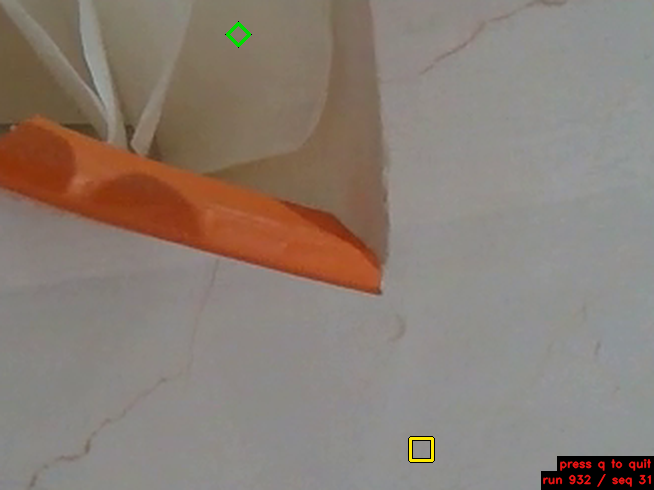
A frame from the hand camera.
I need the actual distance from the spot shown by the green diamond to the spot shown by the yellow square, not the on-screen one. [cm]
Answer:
13.3 cm
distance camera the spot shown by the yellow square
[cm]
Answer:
24.2 cm
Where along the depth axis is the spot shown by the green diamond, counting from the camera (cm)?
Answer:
22.0 cm
